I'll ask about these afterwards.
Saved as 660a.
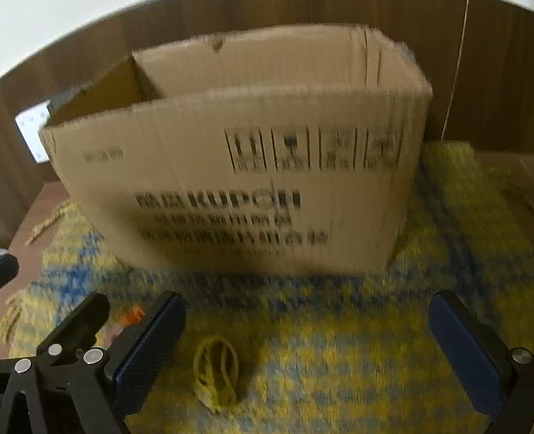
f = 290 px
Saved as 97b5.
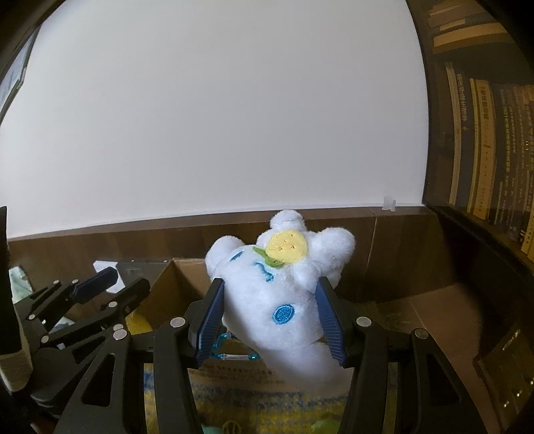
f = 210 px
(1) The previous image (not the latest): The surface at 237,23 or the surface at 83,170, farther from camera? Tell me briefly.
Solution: Farther: the surface at 237,23
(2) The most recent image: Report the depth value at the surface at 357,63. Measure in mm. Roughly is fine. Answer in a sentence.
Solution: It's 232 millimetres away.
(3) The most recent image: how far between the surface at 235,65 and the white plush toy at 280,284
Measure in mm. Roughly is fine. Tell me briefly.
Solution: Best guess: 318 millimetres.
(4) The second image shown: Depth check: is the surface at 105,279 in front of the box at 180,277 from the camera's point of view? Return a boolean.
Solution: True
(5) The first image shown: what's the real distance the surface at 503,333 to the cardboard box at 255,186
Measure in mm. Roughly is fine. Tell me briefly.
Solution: About 206 millimetres, straight-line.
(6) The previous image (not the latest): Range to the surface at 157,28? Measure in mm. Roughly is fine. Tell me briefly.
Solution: 237 millimetres.
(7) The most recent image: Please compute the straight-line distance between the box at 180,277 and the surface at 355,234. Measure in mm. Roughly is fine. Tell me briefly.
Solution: Approximately 301 millimetres.
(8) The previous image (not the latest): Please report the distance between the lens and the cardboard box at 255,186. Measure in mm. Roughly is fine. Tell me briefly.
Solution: Around 153 millimetres.
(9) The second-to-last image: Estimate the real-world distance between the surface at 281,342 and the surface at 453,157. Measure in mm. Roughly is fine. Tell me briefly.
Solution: About 278 millimetres.
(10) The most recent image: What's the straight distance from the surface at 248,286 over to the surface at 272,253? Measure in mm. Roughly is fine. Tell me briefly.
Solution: About 24 millimetres, straight-line.
